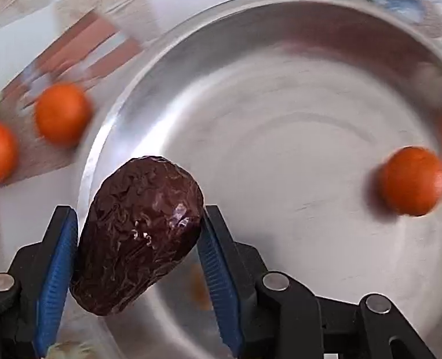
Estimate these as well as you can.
[request] From where this photo was taken, how far away is the orange at (412, 182) (inches)? Just the number.
[reply] 6
[request] Depth-wise, which is further back, point (228, 269) or point (276, 109)?
[reply] point (276, 109)
[request] Camera-to-point (85, 327) range (inches)? Just the number.
[reply] 7
[request] Estimate the extra distance from the camera to point (137, 89) compared with point (98, 254). In inches, please. Just the number.
[reply] 3
[request] Point (46, 55) is how far from the camera (inches)? Just the number.
[reply] 8
[request] how far the steel bowl at (251, 11) from point (228, 269)
In inches, please. Just the number.
[reply] 6
[request] In this photo, does the steel bowl at (251, 11) lie less than 3 inches from the point the shot was taken from?
[reply] No.
